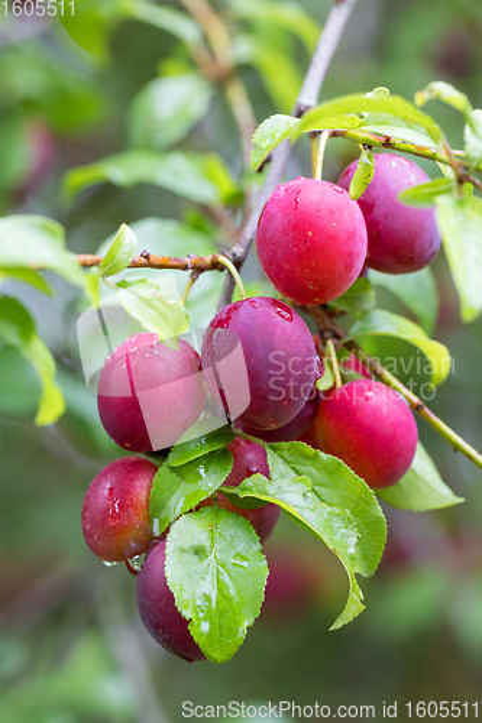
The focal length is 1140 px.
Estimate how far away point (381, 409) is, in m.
0.35
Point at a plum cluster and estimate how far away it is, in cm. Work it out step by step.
Pixel: (259, 376)
Opposite edges: (125, 558), (416, 168)
Size in pixels = sqrt((416 - 125)**2 + (558 - 168)**2) = 487 px
True size ~ 14.0 cm
Distance = focal length * true size / size in pixels = 1140 * 14.0 / 487 = 32.8 cm
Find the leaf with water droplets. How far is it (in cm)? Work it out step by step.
Pixel: (216, 577)
Opposite edges: (207, 508), (225, 661)
Size in pixels = sqrt((225 - 207)**2 + (661 - 508)**2) = 154 px
True size ~ 4.2 cm
Distance = focal length * true size / size in pixels = 1140 * 4.2 / 154 = 31.1 cm
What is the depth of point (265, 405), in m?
0.32
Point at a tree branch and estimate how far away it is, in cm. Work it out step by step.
Pixel: (164, 262)
Opposite edges: (77, 259), (225, 265)
Size in pixels = sqrt((225 - 77)**2 + (265 - 259)**2) = 148 px
True size ~ 4.3 cm
Distance = focal length * true size / size in pixels = 1140 * 4.3 / 148 = 33.1 cm
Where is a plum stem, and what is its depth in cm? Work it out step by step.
Pixel: (335, 363)
Opposite edges: (329, 339), (339, 388)
Size in pixels = sqrt((339 - 329)**2 + (388 - 339)**2) = 50 px
True size ~ 1.6 cm
Distance = focal length * true size / size in pixels = 1140 * 1.6 / 50 = 36.5 cm
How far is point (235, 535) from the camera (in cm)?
32.0
